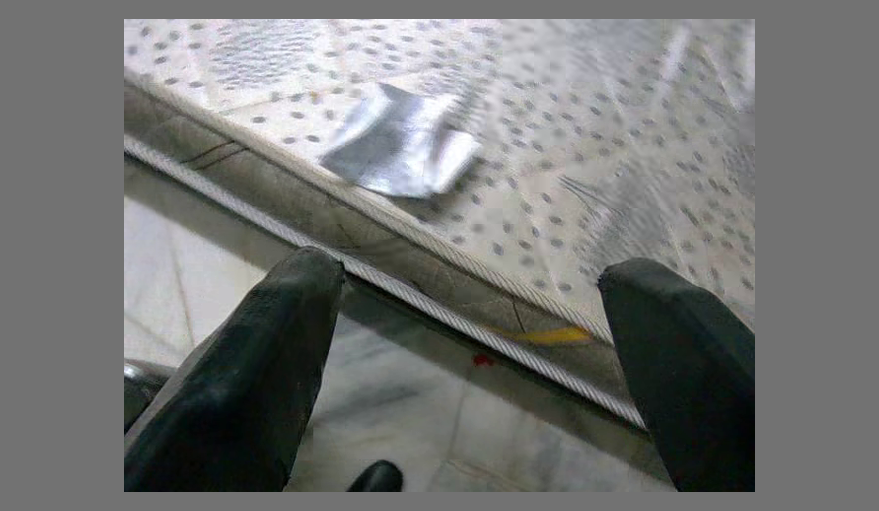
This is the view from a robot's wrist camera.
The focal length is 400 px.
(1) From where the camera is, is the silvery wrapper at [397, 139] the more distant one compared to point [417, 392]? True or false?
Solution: false
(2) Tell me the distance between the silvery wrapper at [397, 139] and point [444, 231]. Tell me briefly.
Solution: roughly 78 millimetres
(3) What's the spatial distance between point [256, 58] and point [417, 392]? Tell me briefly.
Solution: ~539 millimetres
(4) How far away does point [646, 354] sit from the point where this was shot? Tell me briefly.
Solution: 84 millimetres from the camera.
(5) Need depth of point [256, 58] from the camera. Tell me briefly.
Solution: Around 314 millimetres.
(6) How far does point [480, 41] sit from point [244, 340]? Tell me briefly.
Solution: Roughly 335 millimetres in a straight line.
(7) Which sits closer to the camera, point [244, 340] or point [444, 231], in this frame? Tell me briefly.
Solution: Point [244, 340].
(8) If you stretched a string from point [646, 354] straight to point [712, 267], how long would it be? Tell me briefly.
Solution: Looks like 278 millimetres.
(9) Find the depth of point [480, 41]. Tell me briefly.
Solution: Roughly 331 millimetres from the viewpoint.
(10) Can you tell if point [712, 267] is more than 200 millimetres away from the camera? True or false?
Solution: true
